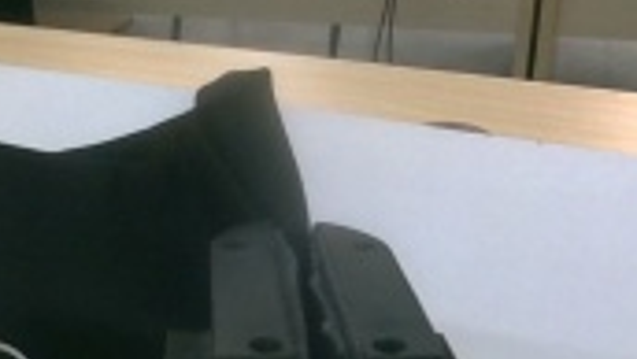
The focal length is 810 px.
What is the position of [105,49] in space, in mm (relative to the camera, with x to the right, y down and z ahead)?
(-147, -89, 548)

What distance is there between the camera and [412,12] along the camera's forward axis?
153.4 cm

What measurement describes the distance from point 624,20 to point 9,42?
117.4cm

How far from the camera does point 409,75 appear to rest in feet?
1.615

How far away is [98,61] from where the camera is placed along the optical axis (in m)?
0.531

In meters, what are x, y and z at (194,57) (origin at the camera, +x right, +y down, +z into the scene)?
(-0.082, -0.079, 0.528)

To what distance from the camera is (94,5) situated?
1.680m

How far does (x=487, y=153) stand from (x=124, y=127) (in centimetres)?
18.2

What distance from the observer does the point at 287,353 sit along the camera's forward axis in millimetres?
78

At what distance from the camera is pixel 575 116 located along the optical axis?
44.0 cm

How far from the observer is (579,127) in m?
0.430

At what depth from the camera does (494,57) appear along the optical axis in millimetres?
1545

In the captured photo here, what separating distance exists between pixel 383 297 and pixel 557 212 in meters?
0.263

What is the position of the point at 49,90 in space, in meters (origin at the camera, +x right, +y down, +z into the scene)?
(-0.157, -0.052, 0.458)

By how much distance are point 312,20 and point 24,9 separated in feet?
1.775

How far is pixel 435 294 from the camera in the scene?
0.299 meters
